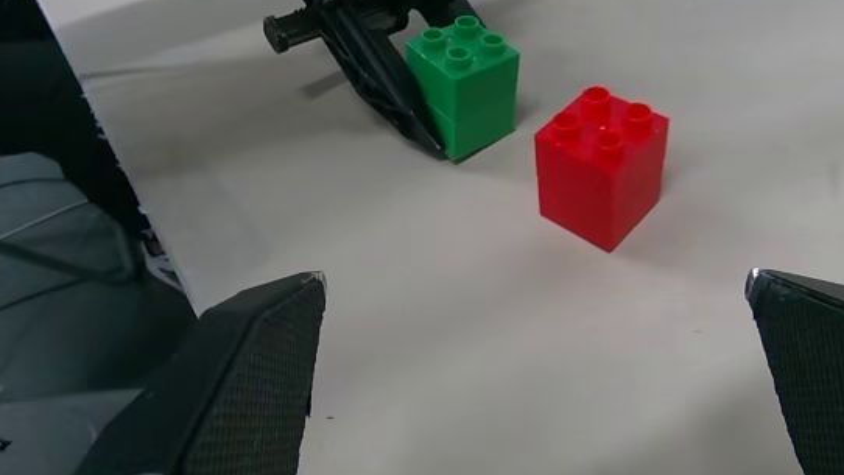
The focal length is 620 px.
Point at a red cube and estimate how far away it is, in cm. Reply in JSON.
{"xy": [601, 150], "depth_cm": 17.6}
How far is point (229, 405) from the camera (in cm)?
6.5
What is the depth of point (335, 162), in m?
0.243
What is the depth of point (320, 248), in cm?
21.4
